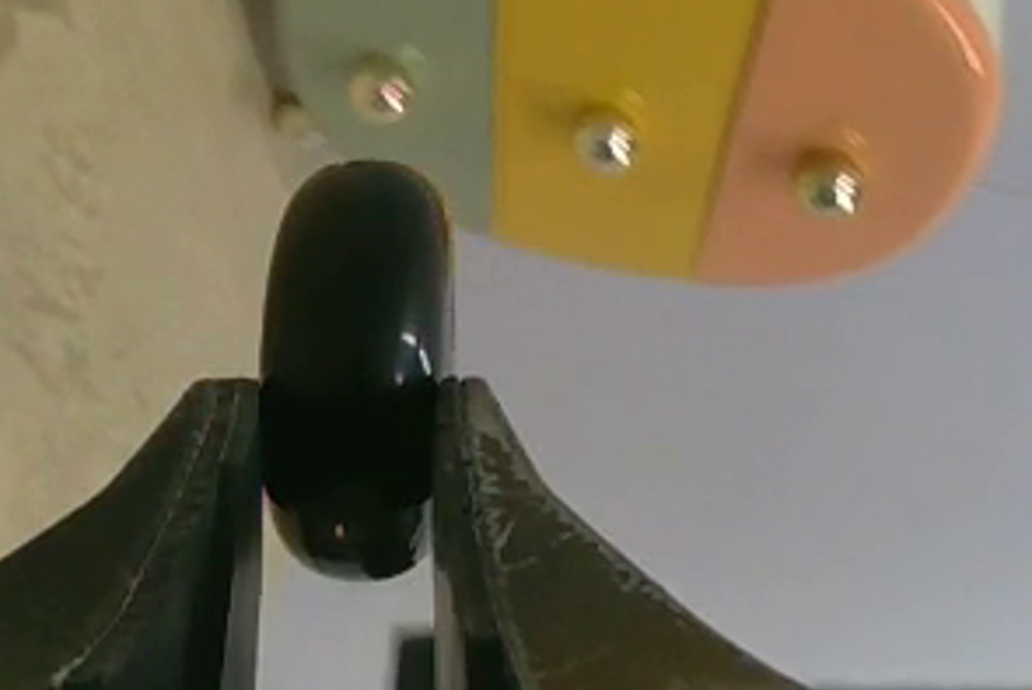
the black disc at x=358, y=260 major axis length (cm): 4.5
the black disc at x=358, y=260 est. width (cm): 1.9
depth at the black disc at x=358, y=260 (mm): 146
